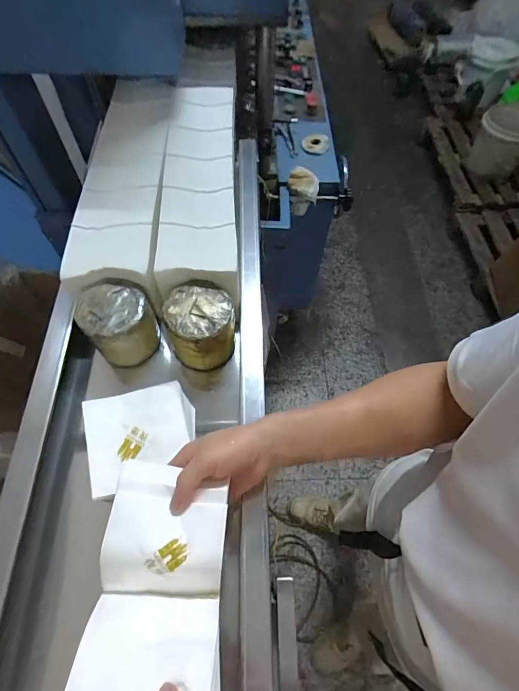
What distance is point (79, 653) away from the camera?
297 mm

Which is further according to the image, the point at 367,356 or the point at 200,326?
the point at 367,356

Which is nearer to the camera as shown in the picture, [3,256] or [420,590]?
[420,590]

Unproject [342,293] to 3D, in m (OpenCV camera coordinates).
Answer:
(0.402, -0.252, 1.840)

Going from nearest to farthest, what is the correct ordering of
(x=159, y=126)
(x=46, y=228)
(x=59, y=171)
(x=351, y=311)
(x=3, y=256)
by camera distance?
(x=159, y=126) < (x=59, y=171) < (x=46, y=228) < (x=3, y=256) < (x=351, y=311)

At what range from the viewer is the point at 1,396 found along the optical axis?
80.1 centimetres

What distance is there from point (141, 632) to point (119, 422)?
8.56 inches

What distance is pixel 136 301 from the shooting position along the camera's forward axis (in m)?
0.520

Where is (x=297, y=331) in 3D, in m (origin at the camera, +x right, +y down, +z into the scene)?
(0.170, -0.063, 1.690)

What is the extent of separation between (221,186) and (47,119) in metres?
0.505

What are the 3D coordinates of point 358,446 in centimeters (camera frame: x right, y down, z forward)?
(10.6, 10.9, 40.7)

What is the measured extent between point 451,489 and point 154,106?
0.726 meters

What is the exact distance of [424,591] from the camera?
37.7 centimetres

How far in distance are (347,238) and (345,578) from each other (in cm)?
150.3

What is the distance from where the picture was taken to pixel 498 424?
1.013 feet

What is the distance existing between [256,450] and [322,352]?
4.327 ft

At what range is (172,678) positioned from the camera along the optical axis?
294 millimetres

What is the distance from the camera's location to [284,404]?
154.4cm

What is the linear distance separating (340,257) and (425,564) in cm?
176.7

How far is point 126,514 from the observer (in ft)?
1.224

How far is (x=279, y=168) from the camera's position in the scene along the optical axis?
1.028 m

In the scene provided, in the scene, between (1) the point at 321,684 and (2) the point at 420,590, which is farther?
(1) the point at 321,684

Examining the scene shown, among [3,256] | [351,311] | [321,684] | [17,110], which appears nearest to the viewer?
[17,110]
